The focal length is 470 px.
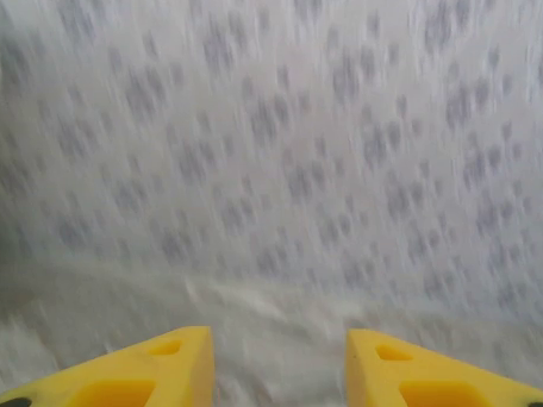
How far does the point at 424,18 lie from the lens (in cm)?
37.5

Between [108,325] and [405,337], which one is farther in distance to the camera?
[405,337]

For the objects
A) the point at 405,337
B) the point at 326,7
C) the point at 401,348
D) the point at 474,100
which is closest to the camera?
the point at 401,348

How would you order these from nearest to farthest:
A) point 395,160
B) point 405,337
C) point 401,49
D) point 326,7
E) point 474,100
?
1. point 326,7
2. point 401,49
3. point 474,100
4. point 395,160
5. point 405,337

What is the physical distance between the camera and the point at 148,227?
52.9cm

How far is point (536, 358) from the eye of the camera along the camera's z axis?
2.049 ft

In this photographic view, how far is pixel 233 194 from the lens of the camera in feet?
1.640

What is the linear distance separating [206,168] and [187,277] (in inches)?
6.25

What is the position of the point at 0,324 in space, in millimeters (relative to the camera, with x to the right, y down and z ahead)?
(-268, 119, 464)

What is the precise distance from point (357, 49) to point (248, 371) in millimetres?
342

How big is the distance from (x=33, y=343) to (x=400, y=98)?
42.3cm

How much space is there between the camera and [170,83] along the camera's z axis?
0.407 meters

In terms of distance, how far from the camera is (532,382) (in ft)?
1.953

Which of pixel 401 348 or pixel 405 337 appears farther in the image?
pixel 405 337

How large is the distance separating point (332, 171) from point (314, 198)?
4.0 centimetres

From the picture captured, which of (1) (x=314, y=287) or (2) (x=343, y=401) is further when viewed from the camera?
(1) (x=314, y=287)

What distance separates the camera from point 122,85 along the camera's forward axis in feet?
1.331

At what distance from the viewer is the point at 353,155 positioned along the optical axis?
470mm

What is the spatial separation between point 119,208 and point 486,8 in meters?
0.402

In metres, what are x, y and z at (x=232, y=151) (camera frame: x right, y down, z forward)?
(-0.038, -0.052, 0.461)

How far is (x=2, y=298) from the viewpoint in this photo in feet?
1.589

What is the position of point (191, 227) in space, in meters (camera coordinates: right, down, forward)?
(-0.091, 0.027, 0.532)

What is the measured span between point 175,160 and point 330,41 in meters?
0.190
